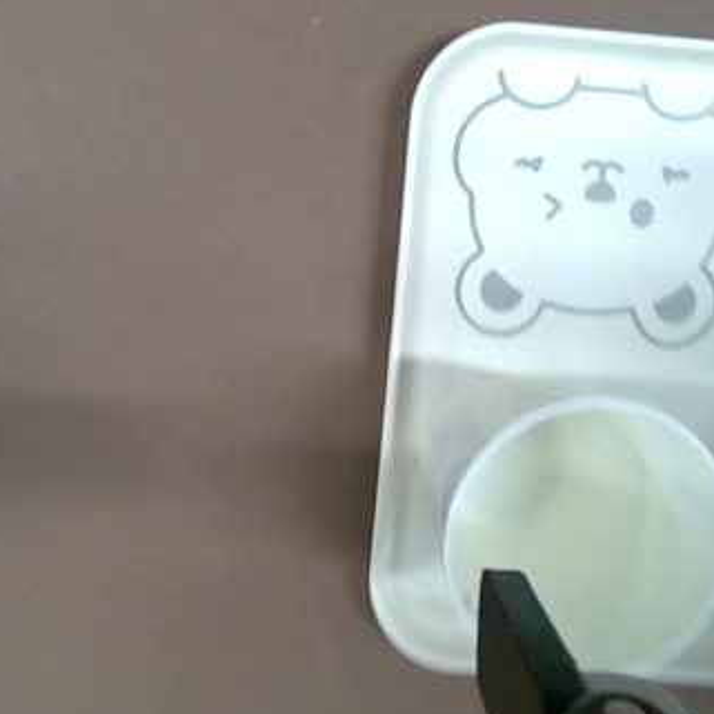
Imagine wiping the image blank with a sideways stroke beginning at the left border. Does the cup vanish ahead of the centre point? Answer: No
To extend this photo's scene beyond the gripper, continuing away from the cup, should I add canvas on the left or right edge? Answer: Left
